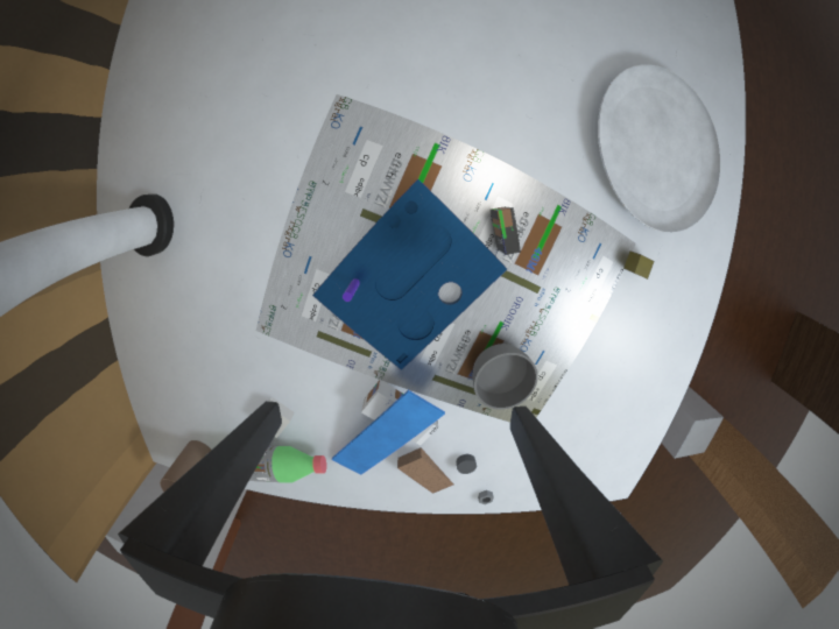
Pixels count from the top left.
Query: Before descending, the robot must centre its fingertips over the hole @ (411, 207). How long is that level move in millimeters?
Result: 76mm
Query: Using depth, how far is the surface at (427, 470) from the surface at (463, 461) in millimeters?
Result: 60mm
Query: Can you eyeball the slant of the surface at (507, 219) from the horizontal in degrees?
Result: 0 degrees
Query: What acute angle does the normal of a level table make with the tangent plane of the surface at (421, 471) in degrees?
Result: 78 degrees
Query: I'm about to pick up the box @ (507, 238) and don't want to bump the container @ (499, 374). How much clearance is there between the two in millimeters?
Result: 123mm
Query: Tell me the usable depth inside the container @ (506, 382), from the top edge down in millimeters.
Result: 31mm
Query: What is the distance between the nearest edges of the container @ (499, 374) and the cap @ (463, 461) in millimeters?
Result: 122mm
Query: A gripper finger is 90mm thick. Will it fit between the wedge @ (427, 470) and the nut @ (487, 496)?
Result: no
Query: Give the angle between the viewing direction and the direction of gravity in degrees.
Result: 20 degrees
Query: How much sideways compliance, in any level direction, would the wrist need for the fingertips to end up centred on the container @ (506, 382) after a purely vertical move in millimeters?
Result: 194mm
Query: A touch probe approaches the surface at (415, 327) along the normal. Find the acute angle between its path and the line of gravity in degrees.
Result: 0 degrees
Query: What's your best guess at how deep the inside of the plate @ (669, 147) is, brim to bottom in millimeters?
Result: 20mm
